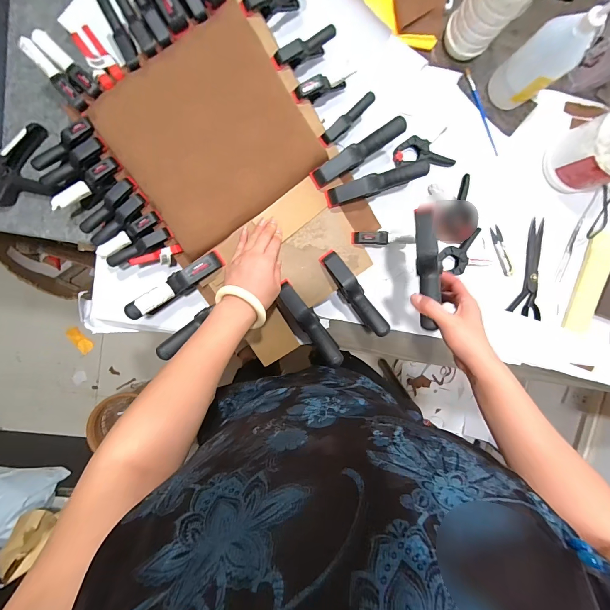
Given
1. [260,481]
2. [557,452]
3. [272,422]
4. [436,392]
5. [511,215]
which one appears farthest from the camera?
[436,392]

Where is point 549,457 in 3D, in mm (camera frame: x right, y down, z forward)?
(269, 167, 351)

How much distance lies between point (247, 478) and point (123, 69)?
0.589 meters

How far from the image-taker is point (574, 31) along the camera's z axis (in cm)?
46.0

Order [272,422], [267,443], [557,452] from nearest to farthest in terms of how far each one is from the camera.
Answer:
[267,443] → [272,422] → [557,452]

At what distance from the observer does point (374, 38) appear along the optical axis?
1.795ft

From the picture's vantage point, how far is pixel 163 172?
493 mm

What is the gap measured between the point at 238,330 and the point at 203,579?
28.6cm

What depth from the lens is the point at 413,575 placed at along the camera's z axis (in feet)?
0.480

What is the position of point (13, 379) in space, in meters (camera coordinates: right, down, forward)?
(-1.317, 0.338, 1.439)

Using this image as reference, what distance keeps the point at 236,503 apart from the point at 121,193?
50.2cm

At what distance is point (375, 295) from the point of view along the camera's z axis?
2.091 ft

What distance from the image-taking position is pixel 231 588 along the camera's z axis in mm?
155

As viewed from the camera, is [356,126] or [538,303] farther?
[538,303]

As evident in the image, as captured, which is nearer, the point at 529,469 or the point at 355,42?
the point at 529,469

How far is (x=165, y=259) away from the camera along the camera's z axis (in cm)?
52.8

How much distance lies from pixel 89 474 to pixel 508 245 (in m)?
0.755

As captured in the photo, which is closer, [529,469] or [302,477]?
[302,477]

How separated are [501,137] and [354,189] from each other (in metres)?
0.340

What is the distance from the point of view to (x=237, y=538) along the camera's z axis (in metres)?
0.177

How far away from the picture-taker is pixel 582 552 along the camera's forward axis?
6.74 inches

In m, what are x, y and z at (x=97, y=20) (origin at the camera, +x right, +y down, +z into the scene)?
(-0.329, -0.450, 0.506)

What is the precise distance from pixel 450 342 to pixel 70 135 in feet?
2.047
